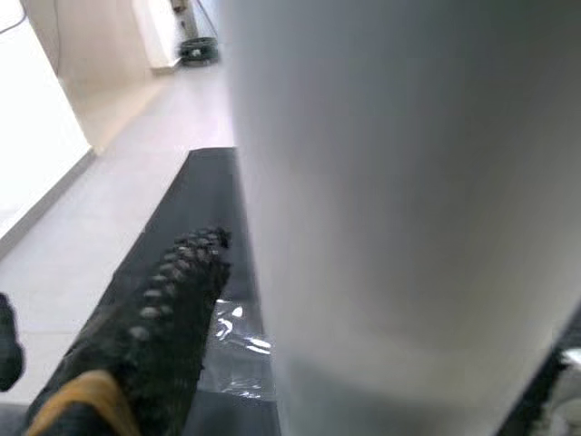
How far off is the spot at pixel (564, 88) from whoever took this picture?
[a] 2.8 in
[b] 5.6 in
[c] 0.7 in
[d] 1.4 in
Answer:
d
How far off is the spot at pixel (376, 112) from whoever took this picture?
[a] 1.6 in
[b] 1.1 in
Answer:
a
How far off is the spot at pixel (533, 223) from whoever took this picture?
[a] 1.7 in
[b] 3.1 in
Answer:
a
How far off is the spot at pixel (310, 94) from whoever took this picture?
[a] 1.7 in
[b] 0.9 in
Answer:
a
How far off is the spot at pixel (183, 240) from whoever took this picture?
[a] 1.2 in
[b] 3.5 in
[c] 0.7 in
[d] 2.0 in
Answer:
b
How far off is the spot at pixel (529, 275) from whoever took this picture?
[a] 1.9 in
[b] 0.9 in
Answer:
a
